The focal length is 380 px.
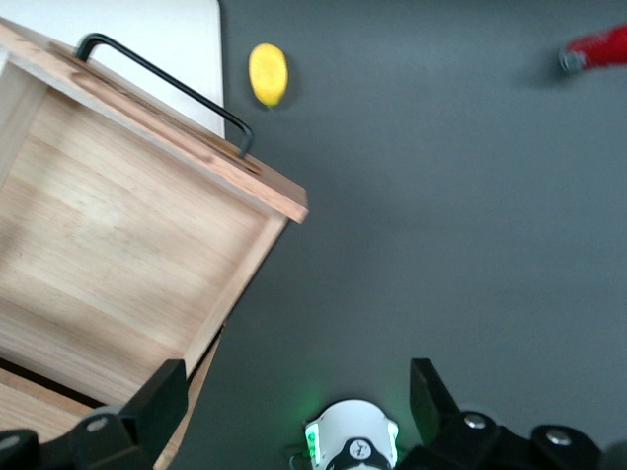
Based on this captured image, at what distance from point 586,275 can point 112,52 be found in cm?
89.5

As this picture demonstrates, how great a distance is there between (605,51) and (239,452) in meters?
0.93

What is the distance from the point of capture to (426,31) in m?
0.57

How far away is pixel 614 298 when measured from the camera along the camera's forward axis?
721mm

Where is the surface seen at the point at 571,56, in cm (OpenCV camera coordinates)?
(38.6, -26.8, 56.0)

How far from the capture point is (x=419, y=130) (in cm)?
61.6

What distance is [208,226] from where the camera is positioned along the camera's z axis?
1.181 feet

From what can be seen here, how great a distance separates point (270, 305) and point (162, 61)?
43.6cm

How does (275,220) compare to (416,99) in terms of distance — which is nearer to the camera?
(275,220)

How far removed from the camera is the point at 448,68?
0.59 meters

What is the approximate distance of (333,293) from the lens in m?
0.69

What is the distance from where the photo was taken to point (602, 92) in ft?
1.99

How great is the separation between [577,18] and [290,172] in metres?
0.50

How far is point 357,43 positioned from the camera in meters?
0.57

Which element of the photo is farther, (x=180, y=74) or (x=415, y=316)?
(x=415, y=316)

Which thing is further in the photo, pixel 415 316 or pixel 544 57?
pixel 415 316

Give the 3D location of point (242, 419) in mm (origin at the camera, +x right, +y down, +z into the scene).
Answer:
(-144, 374, 770)
